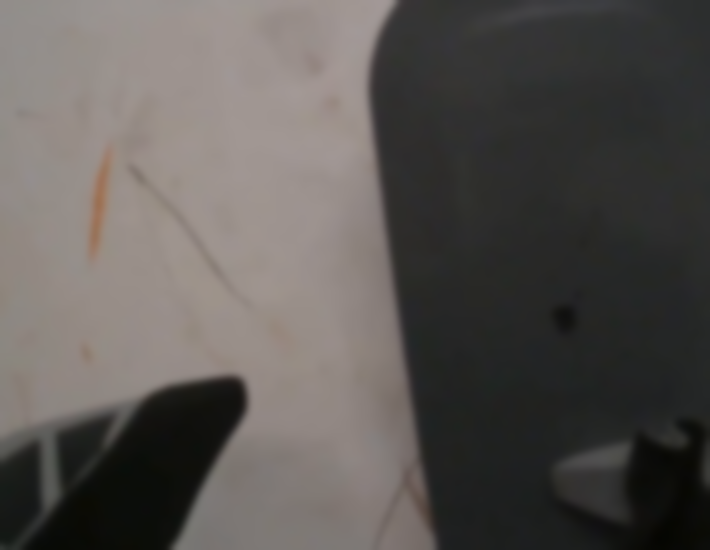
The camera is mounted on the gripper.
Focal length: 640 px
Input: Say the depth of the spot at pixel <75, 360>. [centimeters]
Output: 14.7 cm.
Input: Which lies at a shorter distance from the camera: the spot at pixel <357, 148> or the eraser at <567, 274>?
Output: The eraser at <567, 274>.
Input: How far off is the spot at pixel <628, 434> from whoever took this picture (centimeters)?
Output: 9.7 cm.
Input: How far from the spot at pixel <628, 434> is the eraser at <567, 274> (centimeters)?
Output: 2.8 cm.
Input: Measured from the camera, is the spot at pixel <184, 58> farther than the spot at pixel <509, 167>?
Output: Yes.
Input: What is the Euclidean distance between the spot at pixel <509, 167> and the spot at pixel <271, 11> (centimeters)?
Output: 5.8 cm.
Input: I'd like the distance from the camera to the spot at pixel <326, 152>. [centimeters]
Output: 12.3 cm.
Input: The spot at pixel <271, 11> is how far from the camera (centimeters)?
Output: 11.9 cm.
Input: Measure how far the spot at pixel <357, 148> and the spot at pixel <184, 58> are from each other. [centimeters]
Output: 3.9 cm.
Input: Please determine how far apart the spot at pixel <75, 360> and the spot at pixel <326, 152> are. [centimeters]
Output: 7.5 cm.
